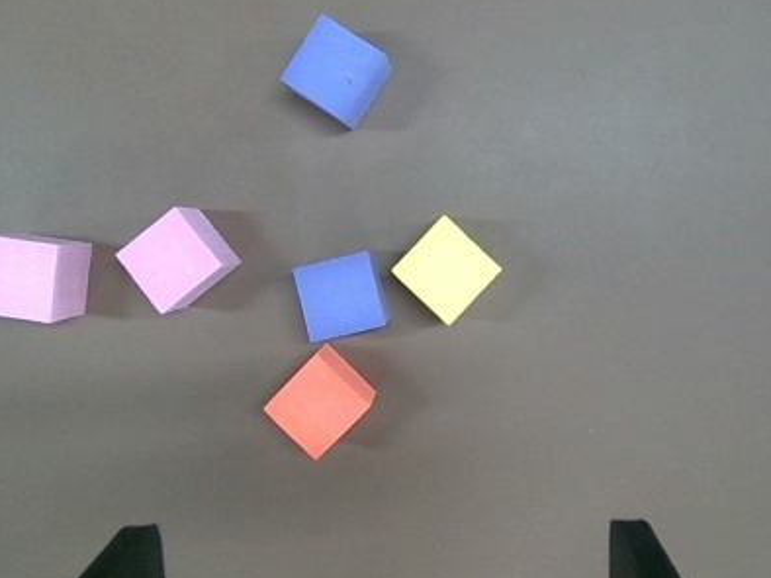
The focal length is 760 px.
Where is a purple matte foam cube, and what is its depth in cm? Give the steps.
Position in the image: (339, 71)
Opposite edges: (299, 47), (375, 95)
Size in the image = √((375 - 299)² + (95 - 47)²) = 90 px
True size ≈ 6.9 cm
Depth = focal length · true size / size in the image = 760 · 6.9 / 90 = 58.3 cm
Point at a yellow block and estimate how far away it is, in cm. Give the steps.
Position in the image: (447, 271)
Opposite edges: (417, 242), (475, 297)
Size in the image = √((475 - 417)² + (297 - 242)²) = 80 px
True size ≈ 6.1 cm
Depth = focal length · true size / size in the image = 760 · 6.1 / 80 = 58.0 cm
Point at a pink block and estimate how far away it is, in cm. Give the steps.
Position in the image: (179, 257)
Opposite edges: (151, 225), (205, 292)
Size in the image = √((205 - 151)² + (292 - 225)²) = 86 px
True size ≈ 6.6 cm
Depth = focal length · true size / size in the image = 760 · 6.6 / 86 = 58.3 cm
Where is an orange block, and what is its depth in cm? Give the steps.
Position in the image: (325, 398)
Opposite edges: (294, 375), (347, 427)
Size in the image = √((347 - 294)² + (427 - 375)²) = 74 px
True size ≈ 5.8 cm
Depth = focal length · true size / size in the image = 760 · 5.8 / 74 = 59.6 cm
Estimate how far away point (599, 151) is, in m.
0.64
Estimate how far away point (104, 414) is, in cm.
65.4
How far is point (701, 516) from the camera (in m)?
0.65
